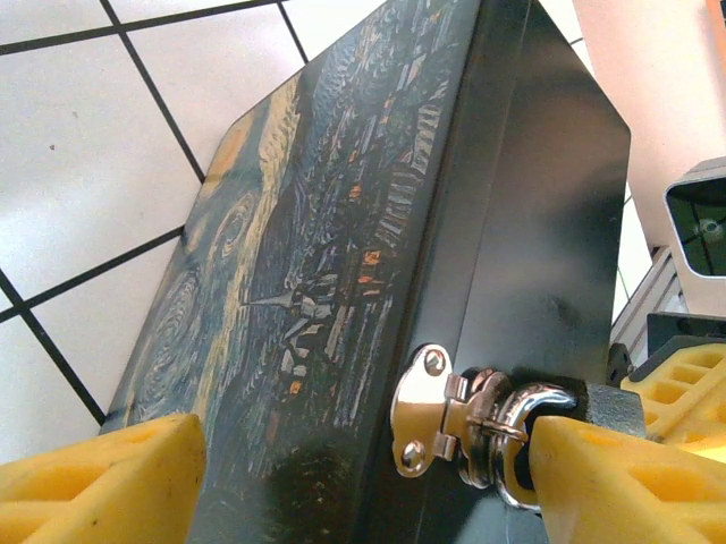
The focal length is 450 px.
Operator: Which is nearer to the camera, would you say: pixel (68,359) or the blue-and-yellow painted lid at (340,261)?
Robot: The blue-and-yellow painted lid at (340,261), I think.
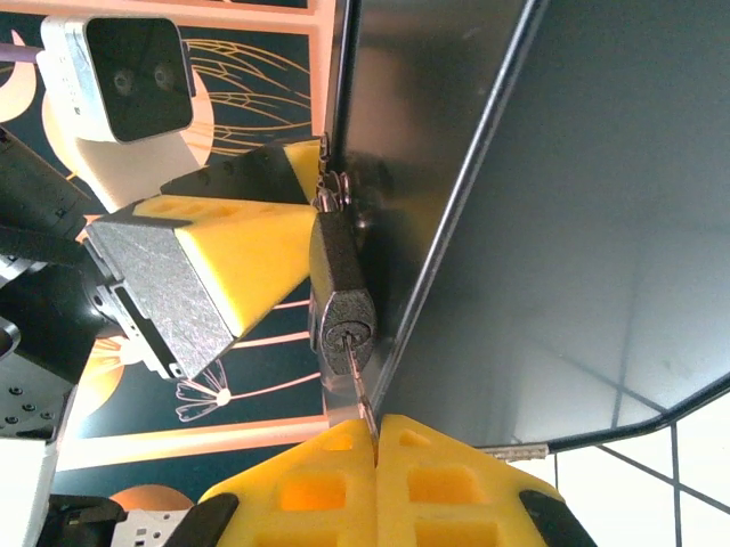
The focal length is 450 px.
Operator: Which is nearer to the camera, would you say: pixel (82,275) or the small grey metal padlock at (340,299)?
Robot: The small grey metal padlock at (340,299), I think.
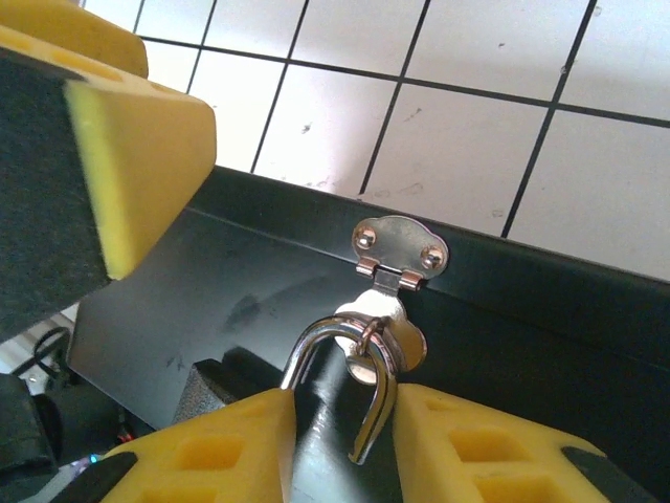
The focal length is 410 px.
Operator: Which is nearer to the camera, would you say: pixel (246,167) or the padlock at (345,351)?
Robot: The padlock at (345,351), I think.
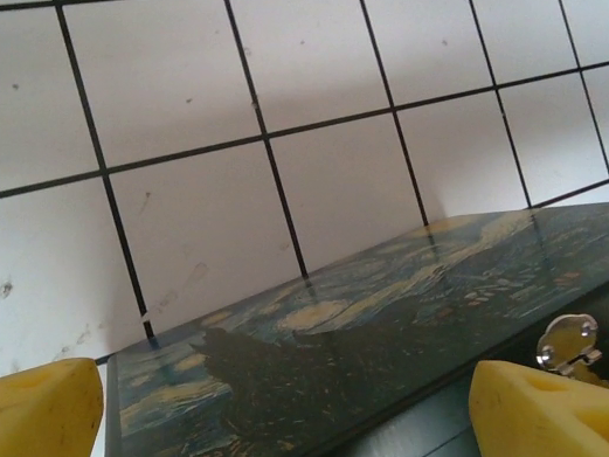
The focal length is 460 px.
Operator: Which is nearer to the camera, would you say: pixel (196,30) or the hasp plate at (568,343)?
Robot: The hasp plate at (568,343), I think.
